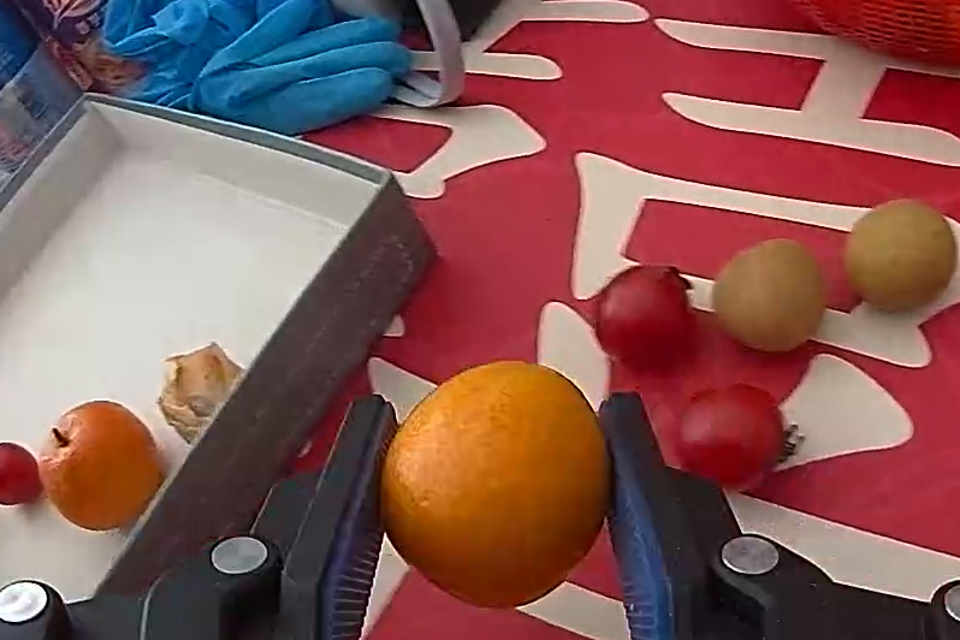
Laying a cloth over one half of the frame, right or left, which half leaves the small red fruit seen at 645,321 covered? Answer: right
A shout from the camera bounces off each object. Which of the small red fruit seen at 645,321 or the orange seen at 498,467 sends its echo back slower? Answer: the small red fruit
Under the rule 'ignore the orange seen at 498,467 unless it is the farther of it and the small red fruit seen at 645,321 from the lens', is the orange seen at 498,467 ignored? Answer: yes
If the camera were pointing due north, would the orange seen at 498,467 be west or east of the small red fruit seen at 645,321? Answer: west
